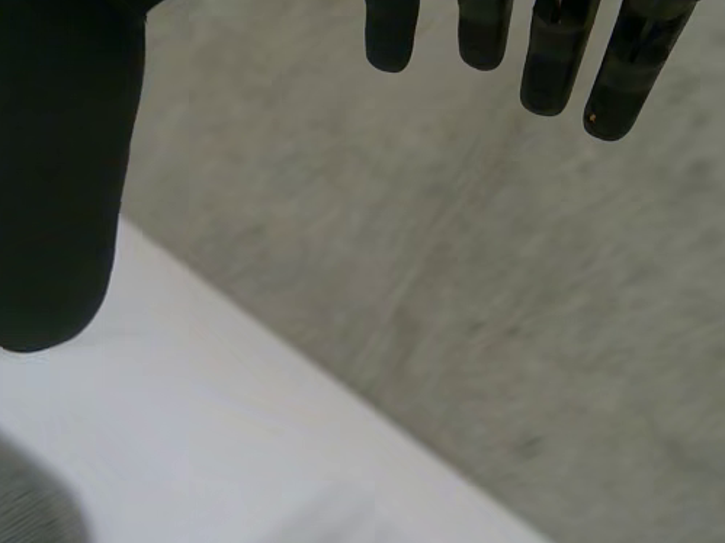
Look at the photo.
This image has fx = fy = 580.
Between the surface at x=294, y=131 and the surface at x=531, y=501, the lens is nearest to the surface at x=531, y=501.
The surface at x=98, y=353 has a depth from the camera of 0.527 m.
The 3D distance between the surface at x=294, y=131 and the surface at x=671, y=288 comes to 0.468 m.
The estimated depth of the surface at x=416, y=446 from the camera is 0.643 m.
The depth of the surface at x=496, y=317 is 0.621 m.
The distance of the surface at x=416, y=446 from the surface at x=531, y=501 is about 0.134 m.
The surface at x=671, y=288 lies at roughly 0.549 m from the camera.
